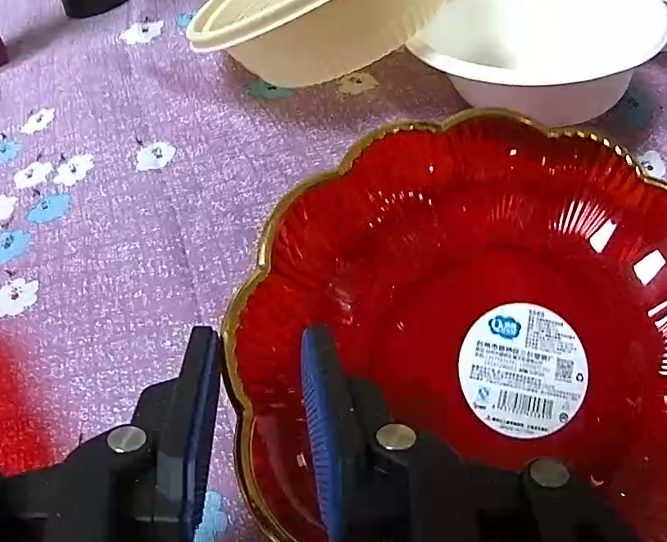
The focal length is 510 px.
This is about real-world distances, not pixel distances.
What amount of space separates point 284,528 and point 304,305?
0.064 metres

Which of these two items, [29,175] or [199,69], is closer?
[29,175]

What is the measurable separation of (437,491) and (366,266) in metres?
0.094

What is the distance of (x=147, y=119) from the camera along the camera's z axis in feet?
0.754

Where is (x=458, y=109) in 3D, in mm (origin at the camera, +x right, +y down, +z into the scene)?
(62, -75, 228)

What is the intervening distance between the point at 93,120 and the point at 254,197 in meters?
0.107

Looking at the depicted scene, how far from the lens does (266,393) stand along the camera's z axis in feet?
0.400

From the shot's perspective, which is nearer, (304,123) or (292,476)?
(292,476)

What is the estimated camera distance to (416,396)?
149mm

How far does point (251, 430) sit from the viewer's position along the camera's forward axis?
0.107 m

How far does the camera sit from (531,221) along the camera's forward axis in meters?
0.171

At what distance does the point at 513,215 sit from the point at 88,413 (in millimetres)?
158

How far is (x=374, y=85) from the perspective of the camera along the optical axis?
0.779 ft

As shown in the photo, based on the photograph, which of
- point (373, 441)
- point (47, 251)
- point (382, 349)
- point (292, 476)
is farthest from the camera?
point (47, 251)

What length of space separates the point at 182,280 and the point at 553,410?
134mm

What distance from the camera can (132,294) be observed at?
0.171m

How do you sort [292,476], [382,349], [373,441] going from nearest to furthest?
[373,441]
[292,476]
[382,349]

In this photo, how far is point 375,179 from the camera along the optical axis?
158mm

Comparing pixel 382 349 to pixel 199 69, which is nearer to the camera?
pixel 382 349

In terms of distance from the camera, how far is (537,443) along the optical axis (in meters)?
0.140

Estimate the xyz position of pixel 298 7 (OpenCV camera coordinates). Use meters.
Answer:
(-0.010, -0.094, 0.163)

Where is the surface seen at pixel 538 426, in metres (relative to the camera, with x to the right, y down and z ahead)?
(0.065, 0.049, 0.143)

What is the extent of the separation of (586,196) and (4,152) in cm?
27.5
